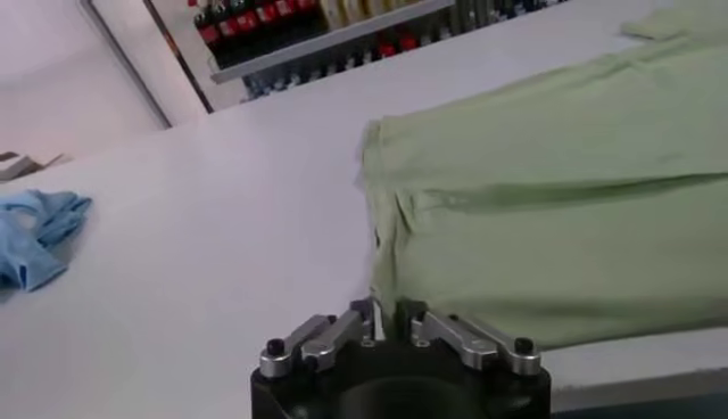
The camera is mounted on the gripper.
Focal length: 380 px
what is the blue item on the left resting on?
the blue item is on the white table.
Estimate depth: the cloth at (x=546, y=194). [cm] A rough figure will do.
29 centimetres.
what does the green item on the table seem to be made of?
it looks like it's made of soft fabric.
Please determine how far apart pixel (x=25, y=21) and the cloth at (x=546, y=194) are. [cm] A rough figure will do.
247 centimetres.
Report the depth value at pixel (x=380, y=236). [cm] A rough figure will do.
30 centimetres.
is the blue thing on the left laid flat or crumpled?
crumpled up
